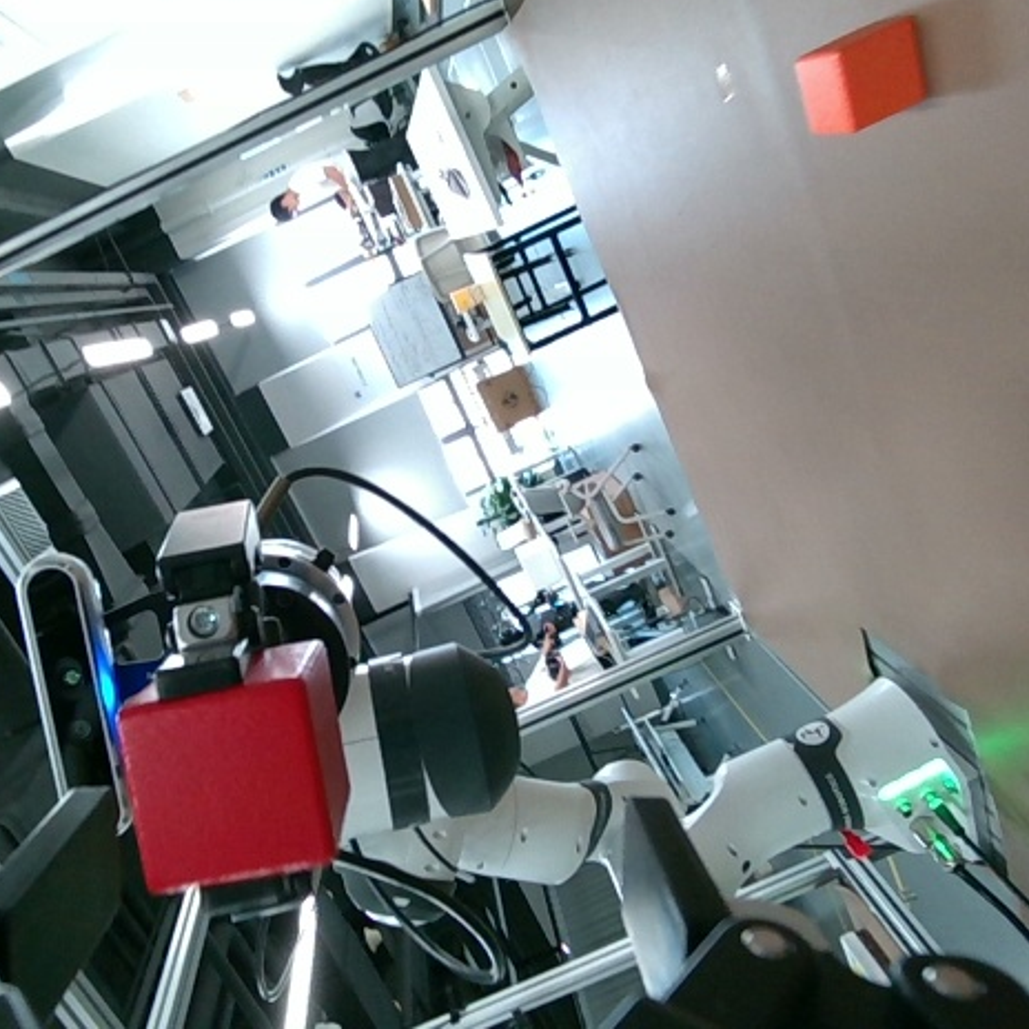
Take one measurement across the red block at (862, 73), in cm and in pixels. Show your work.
Actual size ~ 5.3 cm
Opposite edges: (849, 34), (878, 120)
Size in the image = sqrt((878 - 849)**2 + (120 - 34)**2) = 91 px
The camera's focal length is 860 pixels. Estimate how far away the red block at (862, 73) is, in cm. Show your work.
Distance = focal length * actual size / size in the image = 860 * 5.3 / 91 = 50.1 cm
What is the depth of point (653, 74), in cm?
91.4
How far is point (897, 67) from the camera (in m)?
0.514
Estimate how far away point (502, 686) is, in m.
0.493
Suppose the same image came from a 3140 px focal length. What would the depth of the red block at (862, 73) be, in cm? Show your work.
Distance = focal length * actual size / size in the image = 3140 * 5.3 / 91 = 182.9 cm
